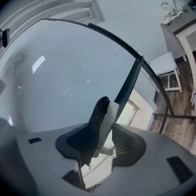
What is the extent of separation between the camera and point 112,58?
0.188 m

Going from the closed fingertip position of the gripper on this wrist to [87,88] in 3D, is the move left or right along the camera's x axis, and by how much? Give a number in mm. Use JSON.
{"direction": "left", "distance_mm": 28}

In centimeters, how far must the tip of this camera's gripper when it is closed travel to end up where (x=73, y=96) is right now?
9.7

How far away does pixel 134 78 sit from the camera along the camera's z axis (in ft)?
0.543

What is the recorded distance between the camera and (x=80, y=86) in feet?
0.526

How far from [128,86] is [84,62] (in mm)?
164

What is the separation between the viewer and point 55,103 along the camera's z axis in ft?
0.470

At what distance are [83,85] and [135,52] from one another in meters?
0.296

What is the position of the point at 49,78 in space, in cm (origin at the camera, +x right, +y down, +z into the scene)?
(-14.8, -5.6, 14.3)

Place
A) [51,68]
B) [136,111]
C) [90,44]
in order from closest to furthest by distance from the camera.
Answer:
[51,68]
[90,44]
[136,111]

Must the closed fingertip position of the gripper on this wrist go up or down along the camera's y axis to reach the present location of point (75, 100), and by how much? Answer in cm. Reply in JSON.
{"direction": "up", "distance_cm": 4.4}

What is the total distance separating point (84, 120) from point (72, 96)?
7.5 centimetres

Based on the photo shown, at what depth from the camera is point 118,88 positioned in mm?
182

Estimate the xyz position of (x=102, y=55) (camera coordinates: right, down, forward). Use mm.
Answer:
(15, -156, 181)

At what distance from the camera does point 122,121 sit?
106.5 cm

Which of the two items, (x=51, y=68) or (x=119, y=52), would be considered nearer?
(x=51, y=68)

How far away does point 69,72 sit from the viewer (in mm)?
157

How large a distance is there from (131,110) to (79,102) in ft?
3.968

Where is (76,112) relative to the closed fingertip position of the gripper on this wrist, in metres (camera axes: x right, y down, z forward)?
(-0.059, -0.011, 0.045)

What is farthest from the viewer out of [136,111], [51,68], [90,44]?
[136,111]

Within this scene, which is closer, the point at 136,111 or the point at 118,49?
the point at 118,49

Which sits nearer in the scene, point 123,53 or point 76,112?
point 76,112

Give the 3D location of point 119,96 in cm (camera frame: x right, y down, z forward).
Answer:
(6.9, -0.5, 17.8)

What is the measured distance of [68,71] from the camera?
0.156m

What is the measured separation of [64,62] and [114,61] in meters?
0.177

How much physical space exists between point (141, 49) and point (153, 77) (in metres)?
0.990

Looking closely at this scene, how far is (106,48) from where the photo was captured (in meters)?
0.187
